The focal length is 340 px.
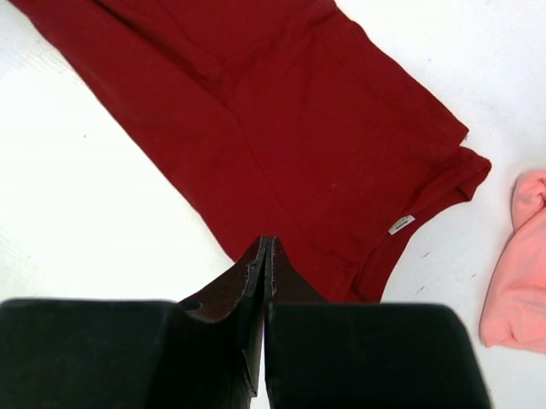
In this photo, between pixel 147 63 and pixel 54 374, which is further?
pixel 147 63

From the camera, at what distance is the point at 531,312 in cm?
35.3

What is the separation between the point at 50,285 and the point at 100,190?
0.10 meters

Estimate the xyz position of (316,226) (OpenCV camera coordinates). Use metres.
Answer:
(0.033, 0.021, 0.307)

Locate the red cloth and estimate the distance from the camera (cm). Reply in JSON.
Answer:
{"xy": [299, 128], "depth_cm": 29.3}

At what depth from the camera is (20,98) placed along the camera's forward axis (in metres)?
0.26

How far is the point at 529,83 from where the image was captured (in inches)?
12.89

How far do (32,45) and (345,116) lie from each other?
258 mm

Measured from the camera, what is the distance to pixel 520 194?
32.9cm

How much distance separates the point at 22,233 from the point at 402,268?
34.6cm

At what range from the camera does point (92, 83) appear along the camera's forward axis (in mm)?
266

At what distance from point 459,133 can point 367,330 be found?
329 millimetres

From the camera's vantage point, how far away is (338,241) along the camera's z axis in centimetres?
31.0

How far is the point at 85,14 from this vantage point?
253 millimetres

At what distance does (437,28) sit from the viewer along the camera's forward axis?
30.6 cm

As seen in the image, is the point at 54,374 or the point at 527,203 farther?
the point at 527,203

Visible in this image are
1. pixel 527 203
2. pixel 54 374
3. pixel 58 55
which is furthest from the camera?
pixel 527 203

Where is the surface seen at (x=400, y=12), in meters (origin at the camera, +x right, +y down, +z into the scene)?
(0.108, -0.171, 0.298)
